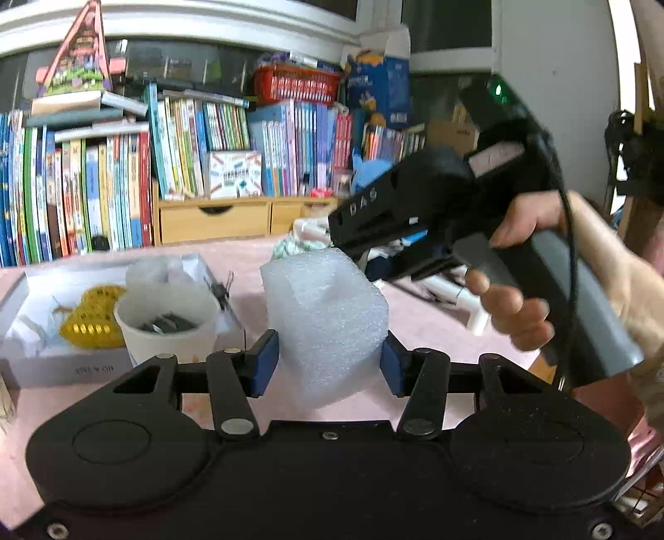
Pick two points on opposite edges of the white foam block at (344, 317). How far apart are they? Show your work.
True size ~ 4.9 cm
Edges: (279, 339), (387, 304)
Size in pixels = sqrt((387 - 279)**2 + (339 - 304)**2) = 114 px
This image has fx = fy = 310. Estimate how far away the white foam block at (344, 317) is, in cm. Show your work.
Distance = focal length * true size / size in pixels = 310 * 4.9 / 114 = 13.3 cm
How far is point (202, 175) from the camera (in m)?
0.618
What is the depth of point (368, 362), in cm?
12.8
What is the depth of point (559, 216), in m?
0.129
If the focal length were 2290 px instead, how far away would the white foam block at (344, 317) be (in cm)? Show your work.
Distance = focal length * true size / size in pixels = 2290 * 4.9 / 114 = 98.4 cm
